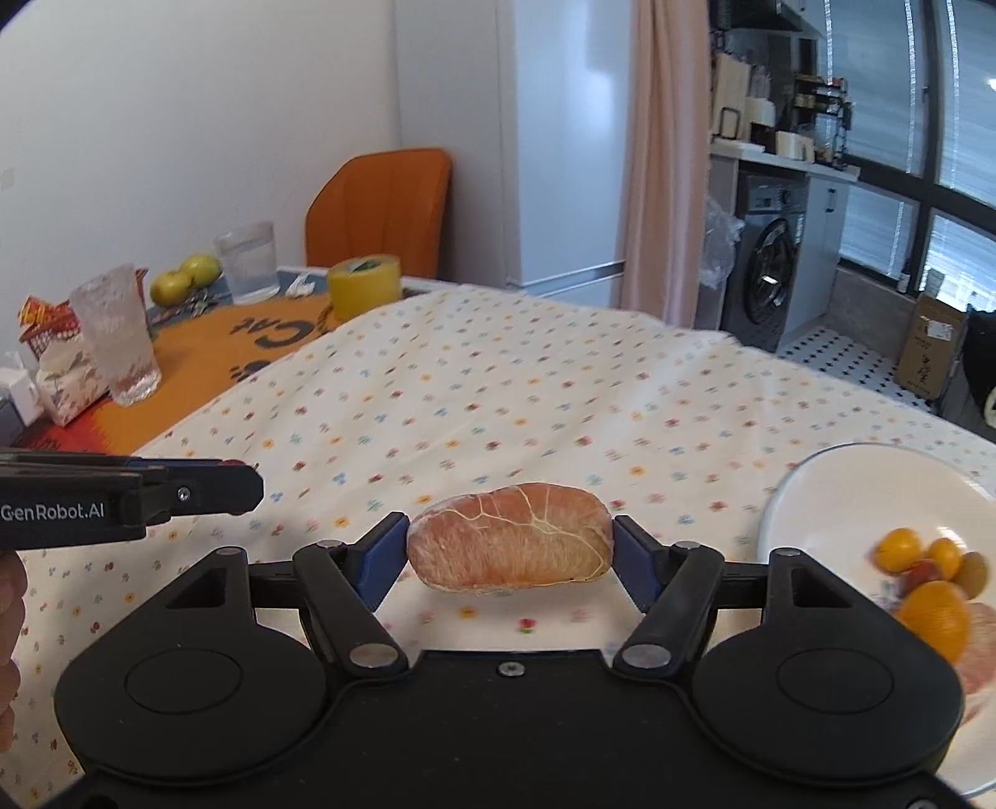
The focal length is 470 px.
width of the peeled pomelo segment? -> 3.1 centimeters.
Length of the peeled pomelo segment? -> 6.1 centimeters.
How much distance separates the camera from the white plate? -> 20.0 centimeters.
Quick one: depth of the orange cat mat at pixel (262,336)? -> 44.9 centimeters.
Which object lies further away from the lens, the yellow tape roll or the orange chair? -> The orange chair.
